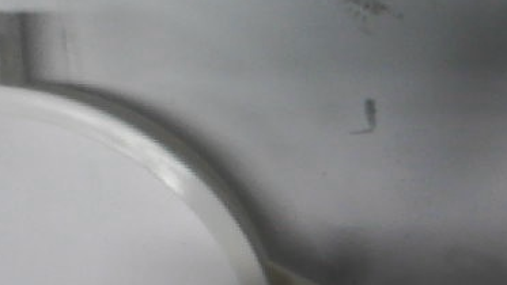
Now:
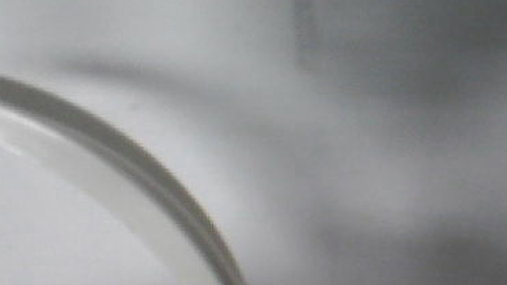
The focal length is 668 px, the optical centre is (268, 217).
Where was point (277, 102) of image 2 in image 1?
[50, 130]
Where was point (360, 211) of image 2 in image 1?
[140, 238]
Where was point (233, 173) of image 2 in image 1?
[9, 201]
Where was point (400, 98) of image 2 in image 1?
[171, 127]
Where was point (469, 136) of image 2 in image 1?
[241, 164]
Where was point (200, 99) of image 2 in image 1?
out of view
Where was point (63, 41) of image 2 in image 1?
out of view
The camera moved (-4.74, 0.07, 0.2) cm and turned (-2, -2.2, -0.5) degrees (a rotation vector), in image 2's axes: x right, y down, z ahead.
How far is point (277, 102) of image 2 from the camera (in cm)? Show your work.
Match in image 1: (50, 130)
Lens distortion: small
With the camera's turn undone = (50, 130) rotated by (2, 2.2, 0.5) degrees = (78, 106)
Shift in x = 78 - 277 = -199 px
Pixels from centre = 78 - 268 = -190 px
Depth = (focal length * move right - pixels from centre * move ahead) / shift = (668 * (-4.74) - (-190) * 0.2) / (-199) = (-3166.32 - (-38)) / (-199) = -3128.32 / (-199) = 15.7 cm
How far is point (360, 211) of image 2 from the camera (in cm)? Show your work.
Match in image 1: (140, 238)
Lens distortion: small
With the camera's turn undone = (140, 238) rotated by (2, 2.2, 0.5) degrees = (166, 214)
Shift in x = 166 - 360 = -194 px
Pixels from centre = 166 - 268 = -102 px
Depth = (focal length * move right - pixels from centre * move ahead) / shift = (668 * (-4.74) - (-102) * 0.2) / (-194) = (-3166.32 - (-20.4)) / (-194) = -3145.92 / (-194) = 16.2 cm
